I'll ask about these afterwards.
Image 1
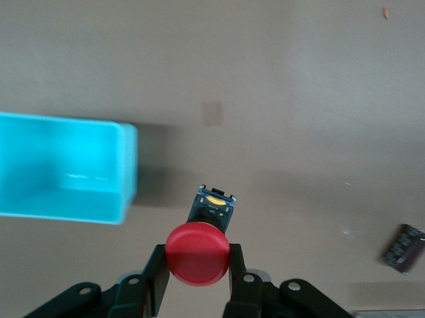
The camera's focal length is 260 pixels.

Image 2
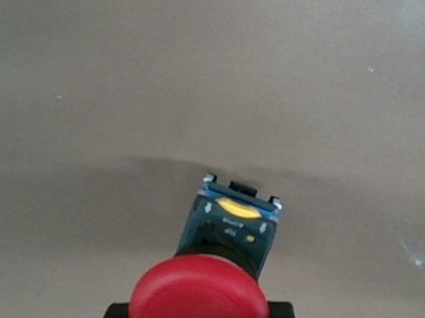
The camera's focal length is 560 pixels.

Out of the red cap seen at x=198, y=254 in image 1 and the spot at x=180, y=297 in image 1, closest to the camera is the red cap seen at x=198, y=254 in image 1.
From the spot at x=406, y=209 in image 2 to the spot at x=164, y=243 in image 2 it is 11 cm.
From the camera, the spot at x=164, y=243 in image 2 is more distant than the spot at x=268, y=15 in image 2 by 4 cm.
